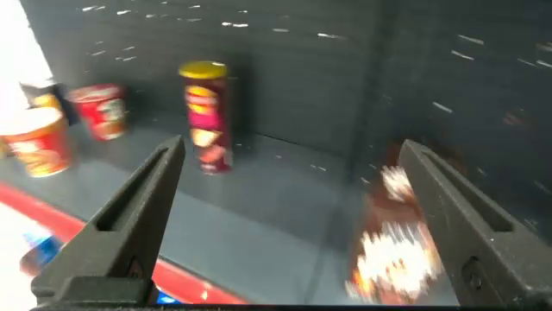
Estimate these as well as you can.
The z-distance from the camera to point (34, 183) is 50.8 cm.
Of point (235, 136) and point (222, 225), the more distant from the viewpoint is point (235, 136).
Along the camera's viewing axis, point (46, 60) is 79.5 cm out.
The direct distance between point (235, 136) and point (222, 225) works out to 24.0 cm.
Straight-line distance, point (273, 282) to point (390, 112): 35.5 cm.
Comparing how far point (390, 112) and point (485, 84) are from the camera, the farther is point (390, 112).
